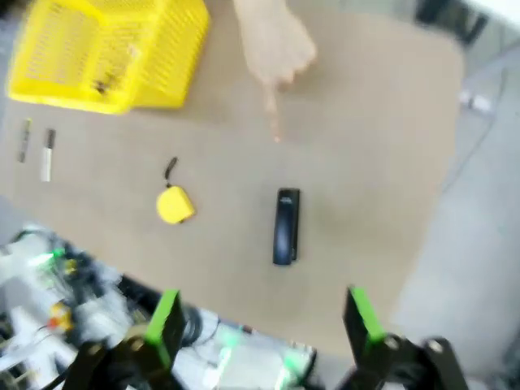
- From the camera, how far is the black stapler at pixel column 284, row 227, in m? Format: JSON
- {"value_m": 0.427}
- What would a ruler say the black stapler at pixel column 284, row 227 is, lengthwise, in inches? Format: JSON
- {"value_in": 4.5}
